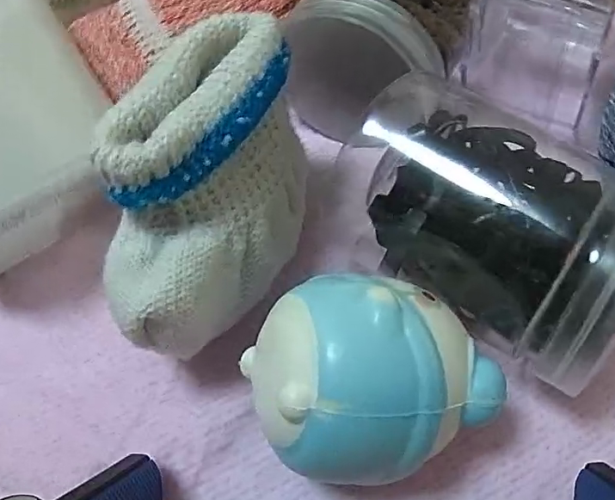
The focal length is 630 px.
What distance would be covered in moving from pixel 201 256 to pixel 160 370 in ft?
0.139

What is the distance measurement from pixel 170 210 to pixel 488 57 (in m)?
0.109

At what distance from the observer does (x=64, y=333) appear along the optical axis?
173 mm

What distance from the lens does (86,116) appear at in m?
0.169

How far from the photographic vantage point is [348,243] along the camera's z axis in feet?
0.596

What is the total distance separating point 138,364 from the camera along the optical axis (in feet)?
0.544

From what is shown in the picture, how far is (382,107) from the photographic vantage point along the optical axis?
0.161 metres

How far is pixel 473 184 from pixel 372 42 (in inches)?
2.24

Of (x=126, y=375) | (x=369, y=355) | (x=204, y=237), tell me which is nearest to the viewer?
(x=369, y=355)

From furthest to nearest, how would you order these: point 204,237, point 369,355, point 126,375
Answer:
point 126,375 > point 204,237 > point 369,355

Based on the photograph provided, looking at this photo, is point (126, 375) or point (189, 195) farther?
point (126, 375)

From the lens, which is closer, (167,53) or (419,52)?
(167,53)

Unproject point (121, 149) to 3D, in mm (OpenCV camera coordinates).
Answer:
(-38, -21, 127)

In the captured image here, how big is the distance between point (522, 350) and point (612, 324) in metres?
0.023

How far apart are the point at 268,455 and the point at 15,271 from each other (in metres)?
0.100

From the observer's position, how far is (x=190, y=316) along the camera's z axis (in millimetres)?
142

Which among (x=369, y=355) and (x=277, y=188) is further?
(x=277, y=188)

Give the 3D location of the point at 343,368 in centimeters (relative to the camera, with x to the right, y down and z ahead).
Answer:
(0.7, 2.2, 12.0)

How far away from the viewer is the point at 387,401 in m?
0.120

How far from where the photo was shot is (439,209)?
0.148 m

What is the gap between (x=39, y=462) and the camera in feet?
0.501

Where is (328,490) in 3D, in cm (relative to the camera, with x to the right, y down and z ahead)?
(0.4, 5.7, 14.5)
